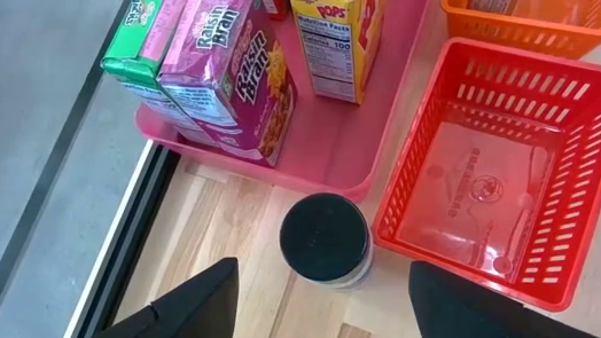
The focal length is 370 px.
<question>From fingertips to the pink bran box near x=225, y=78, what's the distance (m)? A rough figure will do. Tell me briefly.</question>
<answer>Looks like 0.15 m.</answer>
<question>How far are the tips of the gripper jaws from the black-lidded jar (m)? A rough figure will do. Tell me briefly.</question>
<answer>Approximately 0.07 m.</answer>
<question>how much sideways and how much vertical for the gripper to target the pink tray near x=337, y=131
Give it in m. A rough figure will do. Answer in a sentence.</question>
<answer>Move 0.03 m to the right and 0.01 m up.</answer>
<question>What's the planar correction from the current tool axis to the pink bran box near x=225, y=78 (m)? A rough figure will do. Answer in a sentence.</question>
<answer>The in-plane displacement from the gripper axis to the pink bran box near x=225, y=78 amounts to 0.05 m to the left and 0.05 m up.</answer>
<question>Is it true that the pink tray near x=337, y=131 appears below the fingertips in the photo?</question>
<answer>No.</answer>
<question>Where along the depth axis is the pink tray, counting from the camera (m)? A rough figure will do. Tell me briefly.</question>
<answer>Looks like 0.31 m.</answer>
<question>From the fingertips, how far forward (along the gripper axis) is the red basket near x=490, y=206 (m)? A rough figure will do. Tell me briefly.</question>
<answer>0.16 m in the pointing direction.</answer>
